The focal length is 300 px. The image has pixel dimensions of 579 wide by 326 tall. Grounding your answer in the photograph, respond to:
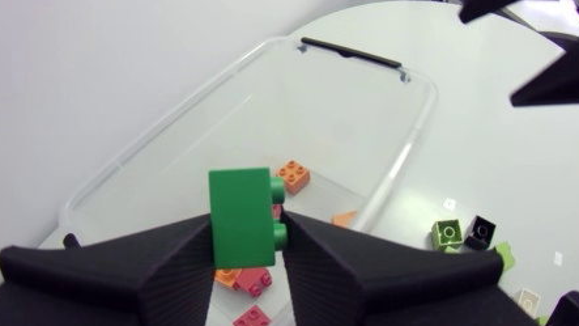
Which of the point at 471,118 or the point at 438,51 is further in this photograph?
the point at 438,51

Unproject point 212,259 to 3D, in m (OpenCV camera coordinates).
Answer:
(-0.024, 0.031, 0.089)

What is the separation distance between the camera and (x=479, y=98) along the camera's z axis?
1.488 feet

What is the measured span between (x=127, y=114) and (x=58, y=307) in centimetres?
47.1

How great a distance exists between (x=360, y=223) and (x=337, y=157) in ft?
0.702

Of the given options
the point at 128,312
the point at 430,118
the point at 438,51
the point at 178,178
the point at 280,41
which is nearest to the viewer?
the point at 128,312

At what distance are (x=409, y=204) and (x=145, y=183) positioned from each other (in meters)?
0.301

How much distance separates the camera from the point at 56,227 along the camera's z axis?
38.6cm

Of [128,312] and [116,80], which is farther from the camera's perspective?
[116,80]

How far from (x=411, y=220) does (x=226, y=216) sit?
11.96 inches

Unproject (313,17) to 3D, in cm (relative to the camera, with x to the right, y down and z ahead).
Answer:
(7.4, -39.4, 74.3)

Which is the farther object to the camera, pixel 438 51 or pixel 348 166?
pixel 438 51

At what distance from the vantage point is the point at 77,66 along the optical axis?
32.9 centimetres

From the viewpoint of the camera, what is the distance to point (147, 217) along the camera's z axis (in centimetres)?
24.6

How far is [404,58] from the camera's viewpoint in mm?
554

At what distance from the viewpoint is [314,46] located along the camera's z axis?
0.891ft

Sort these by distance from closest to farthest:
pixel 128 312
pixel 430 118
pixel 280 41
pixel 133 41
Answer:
pixel 128 312
pixel 430 118
pixel 280 41
pixel 133 41

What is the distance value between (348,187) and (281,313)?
0.870 ft

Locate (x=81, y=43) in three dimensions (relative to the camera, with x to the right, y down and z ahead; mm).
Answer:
(-292, -167, 320)

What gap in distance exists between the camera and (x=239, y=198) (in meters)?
0.090

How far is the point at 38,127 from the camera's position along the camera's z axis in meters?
0.310

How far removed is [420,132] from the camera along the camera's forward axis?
0.193 metres

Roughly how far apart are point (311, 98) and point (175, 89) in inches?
11.64
